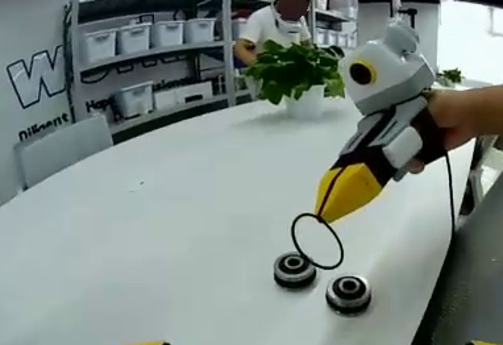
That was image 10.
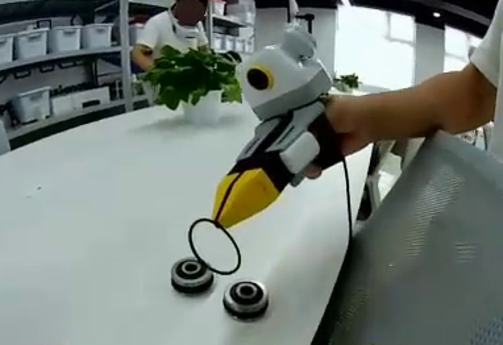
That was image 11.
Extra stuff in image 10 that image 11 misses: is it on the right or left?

left

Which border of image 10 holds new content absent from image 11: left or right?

left

